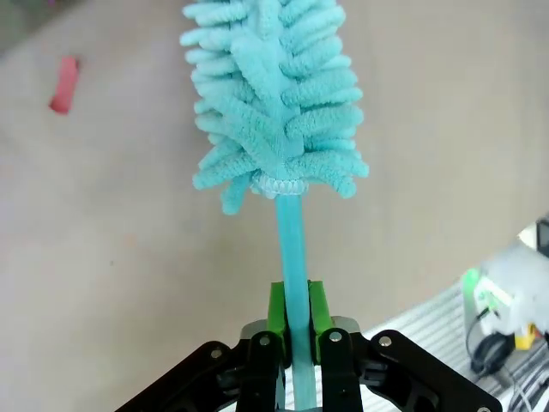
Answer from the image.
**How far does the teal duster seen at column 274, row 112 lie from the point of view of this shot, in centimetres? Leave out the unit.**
9.7

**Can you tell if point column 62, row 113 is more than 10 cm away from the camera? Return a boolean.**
True

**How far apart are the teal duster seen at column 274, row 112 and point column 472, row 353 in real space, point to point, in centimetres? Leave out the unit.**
76.4

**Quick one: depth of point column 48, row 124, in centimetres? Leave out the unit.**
21.0

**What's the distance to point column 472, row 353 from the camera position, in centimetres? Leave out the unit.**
58.1

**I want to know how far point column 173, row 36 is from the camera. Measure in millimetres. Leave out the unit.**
215

